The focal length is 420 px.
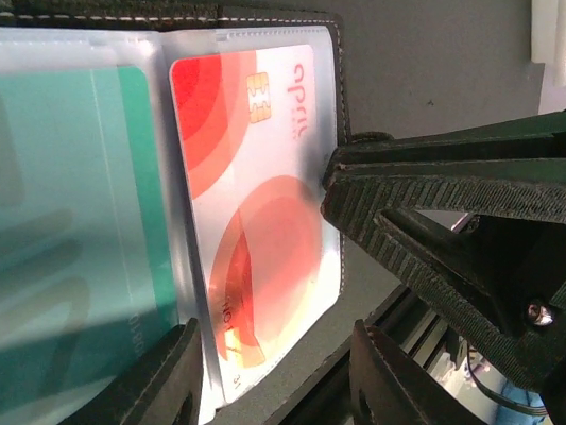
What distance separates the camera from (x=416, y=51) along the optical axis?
0.192m

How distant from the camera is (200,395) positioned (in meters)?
0.095

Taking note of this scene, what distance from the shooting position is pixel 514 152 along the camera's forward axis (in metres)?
0.121

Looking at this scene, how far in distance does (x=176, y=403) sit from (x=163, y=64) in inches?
2.47

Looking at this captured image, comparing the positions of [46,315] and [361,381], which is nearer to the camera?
[46,315]

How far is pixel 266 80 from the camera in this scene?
0.329 ft

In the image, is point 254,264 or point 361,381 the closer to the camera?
point 361,381

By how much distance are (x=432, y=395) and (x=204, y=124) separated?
0.064 metres

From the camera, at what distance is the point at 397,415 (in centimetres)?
6.3

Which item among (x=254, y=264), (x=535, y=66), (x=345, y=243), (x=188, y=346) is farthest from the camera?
(x=535, y=66)

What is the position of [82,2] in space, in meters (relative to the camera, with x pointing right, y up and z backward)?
(-0.035, 0.036, -0.070)

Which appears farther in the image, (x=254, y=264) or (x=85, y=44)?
(x=254, y=264)

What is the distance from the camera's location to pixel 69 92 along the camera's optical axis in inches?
2.46

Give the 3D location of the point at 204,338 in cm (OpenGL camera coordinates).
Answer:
(-1.9, -3.0, -9.8)

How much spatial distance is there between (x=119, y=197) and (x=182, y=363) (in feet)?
0.107

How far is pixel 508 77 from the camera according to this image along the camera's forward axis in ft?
1.153

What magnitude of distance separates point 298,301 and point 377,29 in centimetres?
10.7

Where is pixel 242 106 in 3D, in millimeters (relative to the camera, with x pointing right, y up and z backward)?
(-9, 24, -95)

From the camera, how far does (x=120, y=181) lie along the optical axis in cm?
7.2

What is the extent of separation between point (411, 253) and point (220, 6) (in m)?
0.081

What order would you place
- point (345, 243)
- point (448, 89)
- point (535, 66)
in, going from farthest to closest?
point (535, 66) > point (448, 89) > point (345, 243)

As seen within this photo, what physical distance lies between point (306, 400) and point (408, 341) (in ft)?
0.282

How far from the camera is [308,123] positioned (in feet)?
0.382
